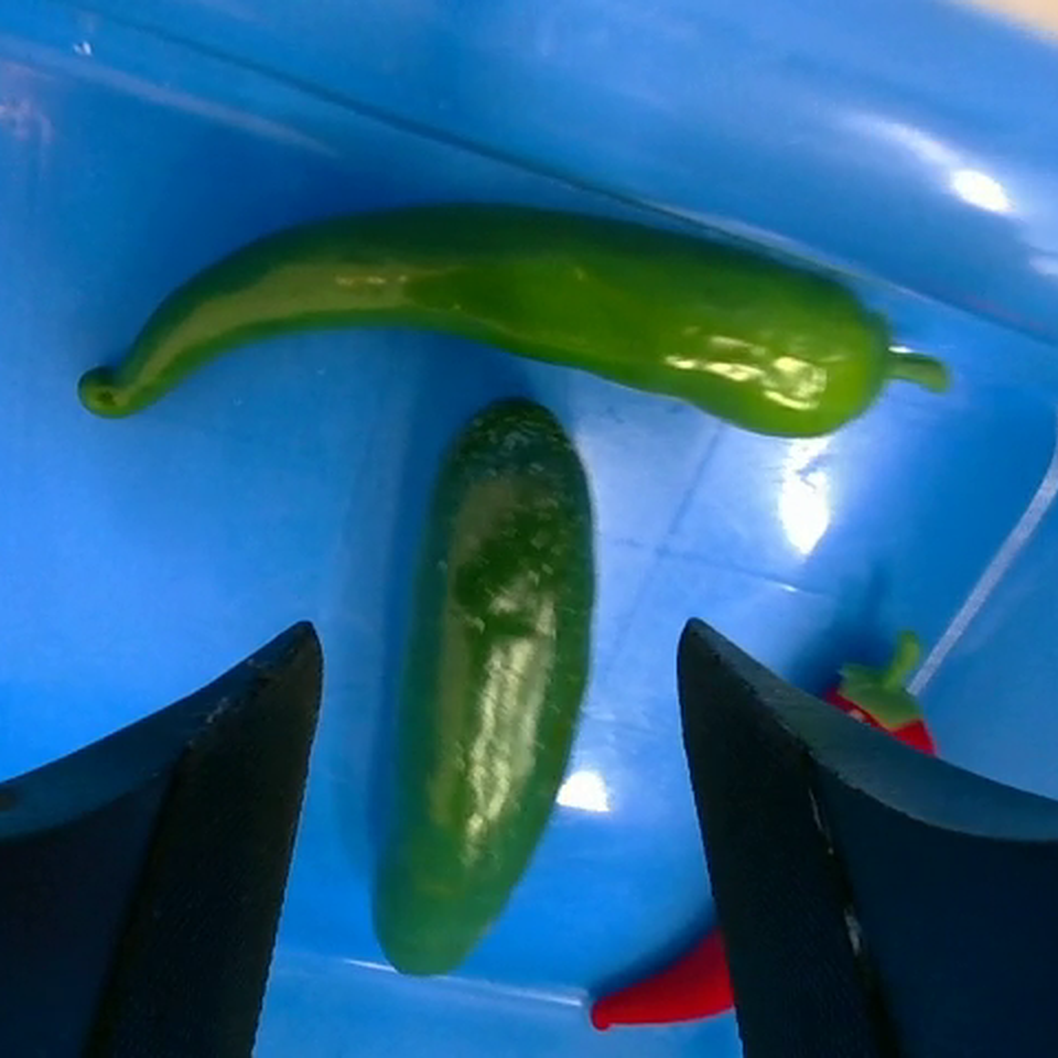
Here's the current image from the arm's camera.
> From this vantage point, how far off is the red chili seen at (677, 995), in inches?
Around 11 in.
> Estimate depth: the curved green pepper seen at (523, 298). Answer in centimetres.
It's 16 cm away.
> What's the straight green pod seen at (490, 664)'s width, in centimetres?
roughly 4 cm
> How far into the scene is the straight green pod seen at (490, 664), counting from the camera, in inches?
The depth is 7 in.
